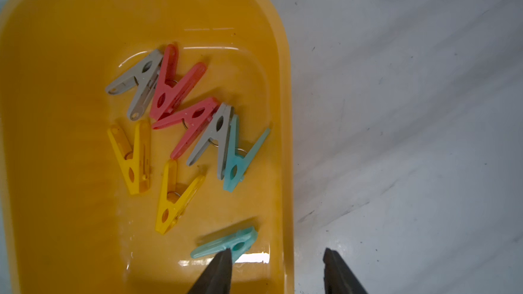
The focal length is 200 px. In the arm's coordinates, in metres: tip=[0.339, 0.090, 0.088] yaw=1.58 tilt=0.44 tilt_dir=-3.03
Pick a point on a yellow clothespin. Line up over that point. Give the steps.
Yellow clothespin: pixel (133, 157)
Going straight down, the gripper lands at: (279, 262)
Offset right in the picture ~ -0.120 m
Offset up in the picture ~ 0.041 m
Picture right, in the arm's axes = (cos(yaw), sin(yaw)) = (cos(1.58), sin(1.58)) = (-0.009, 1.000)
Picture up, in the arm's axes = (-sin(yaw), cos(yaw)) = (-1.000, -0.009)
Move = offset right * picture right + offset up * picture up = -0.120 * (-0.009, 1.000) + 0.041 * (-1.000, -0.009) = (-0.040, -0.120) m
New position = tip + move = (0.339, 0.090) + (-0.040, -0.120) = (0.299, -0.030) m
Length of the move = sqrt((-0.040)**2 + (-0.120)**2) = 0.126 m
Already lined up (within 0.02 m)? 0.126 >= 0.02, so no
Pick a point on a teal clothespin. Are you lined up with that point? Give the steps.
Teal clothespin: pixel (240, 241)
Going straight down, the gripper lands at: (279, 262)
Offset right in the picture ~ -0.034 m
Offset up in the picture ~ -0.022 m, ignoring height (the point only appears above the landing spot because of the viewpoint)
Picture right, in the arm's axes = (cos(yaw), sin(yaw)) = (cos(1.58), sin(1.58)) = (-0.009, 1.000)
Picture up, in the arm's axes = (-sin(yaw), cos(yaw)) = (-1.000, -0.009)
Move = offset right * picture right + offset up * picture up = -0.034 * (-0.009, 1.000) + (-0.022) * (-1.000, -0.009) = (0.022, -0.034) m
New position = tip + move = (0.339, 0.090) + (0.022, -0.034) = (0.361, 0.056) m
Length of the move = sqrt(0.022**2 + (-0.034)**2) = 0.040 m
Lined up (within 0.02 m)? 0.040 >= 0.02, so no
